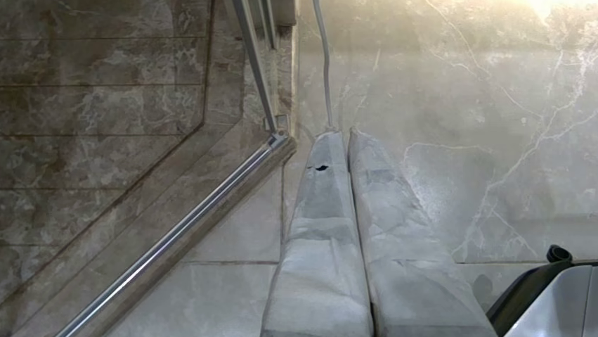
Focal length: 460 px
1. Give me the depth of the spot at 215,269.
0.594 m
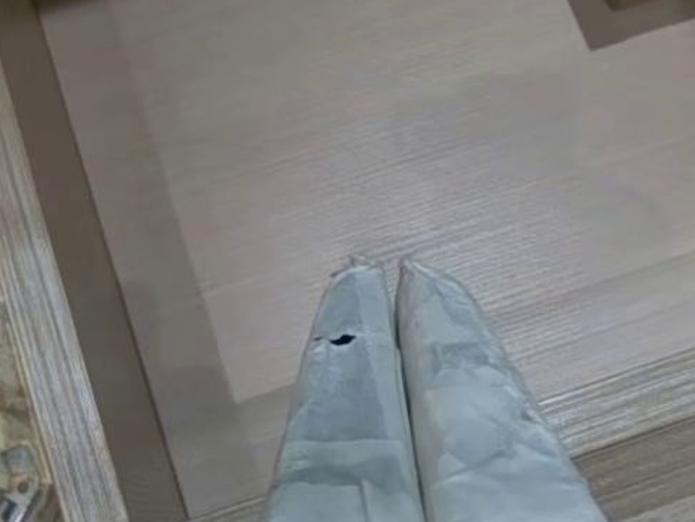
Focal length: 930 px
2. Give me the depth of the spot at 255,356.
0.361 m
